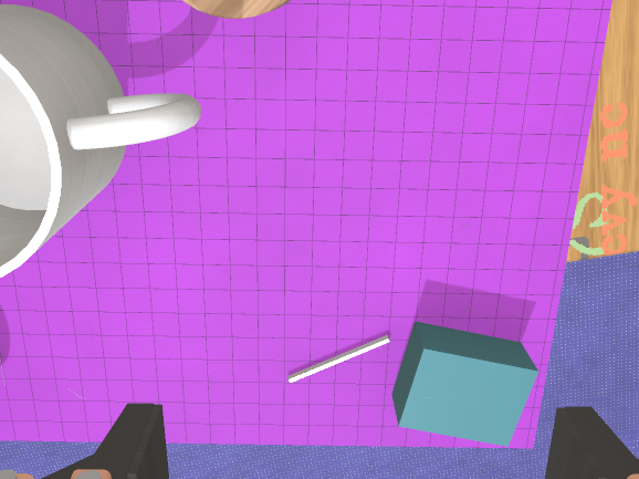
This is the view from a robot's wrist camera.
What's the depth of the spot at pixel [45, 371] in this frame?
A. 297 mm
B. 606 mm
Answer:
A. 297 mm
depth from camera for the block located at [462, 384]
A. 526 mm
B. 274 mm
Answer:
B. 274 mm
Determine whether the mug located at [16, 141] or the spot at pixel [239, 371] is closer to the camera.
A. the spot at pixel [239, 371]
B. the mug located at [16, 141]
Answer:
B. the mug located at [16, 141]
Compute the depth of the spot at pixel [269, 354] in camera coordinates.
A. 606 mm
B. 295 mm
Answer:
B. 295 mm
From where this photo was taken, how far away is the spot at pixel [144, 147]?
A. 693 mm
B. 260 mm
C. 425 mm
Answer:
B. 260 mm
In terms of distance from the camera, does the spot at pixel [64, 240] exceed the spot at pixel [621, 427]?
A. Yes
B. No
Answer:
B. No
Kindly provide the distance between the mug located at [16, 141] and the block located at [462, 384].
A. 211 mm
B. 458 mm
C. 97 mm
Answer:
A. 211 mm
